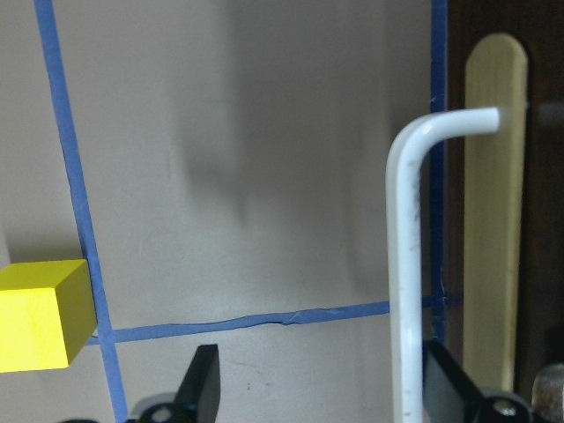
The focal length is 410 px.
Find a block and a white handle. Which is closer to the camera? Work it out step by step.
Block: pixel (48, 316), depth ≈ 23.3 cm
White handle: pixel (434, 128), depth ≈ 14.4 cm
Compare the depths: 14.4 < 23.3
Answer: white handle
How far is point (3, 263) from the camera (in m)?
0.27
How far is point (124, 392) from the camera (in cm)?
30.2
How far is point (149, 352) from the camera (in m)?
0.30
